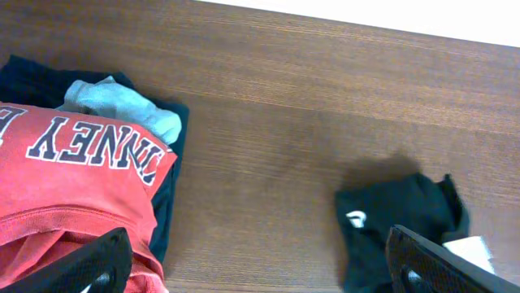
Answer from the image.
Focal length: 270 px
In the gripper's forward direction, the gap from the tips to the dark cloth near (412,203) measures 201 mm.
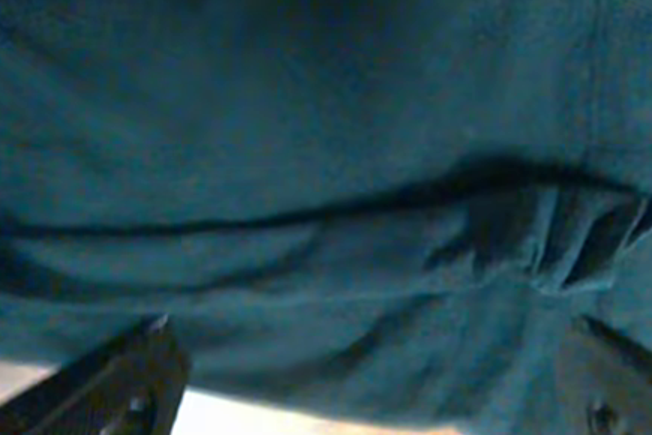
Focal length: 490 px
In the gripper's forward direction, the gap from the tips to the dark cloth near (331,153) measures 125 mm.
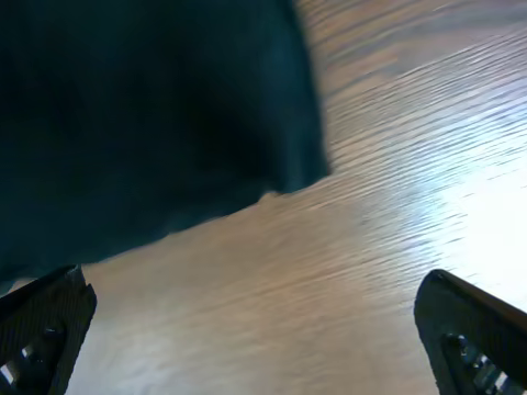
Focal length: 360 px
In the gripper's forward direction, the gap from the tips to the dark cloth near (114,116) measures 74 mm.
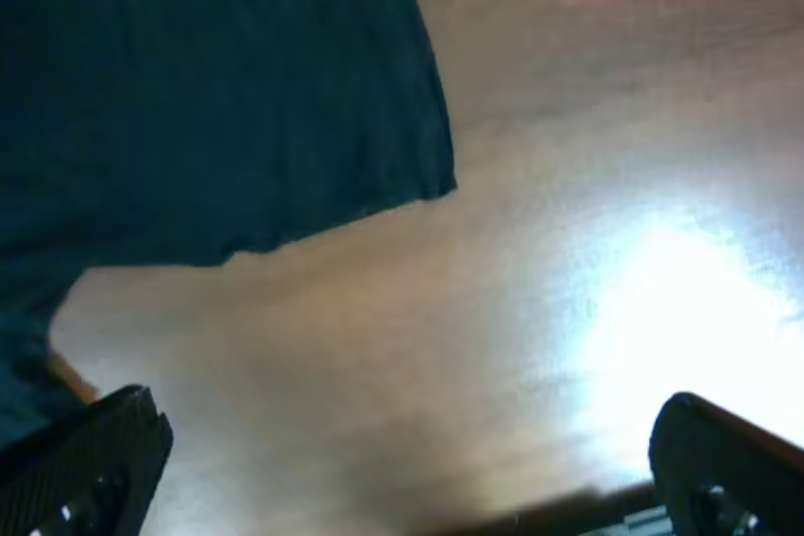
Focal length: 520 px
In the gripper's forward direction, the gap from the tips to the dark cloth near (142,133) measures 275 mm.
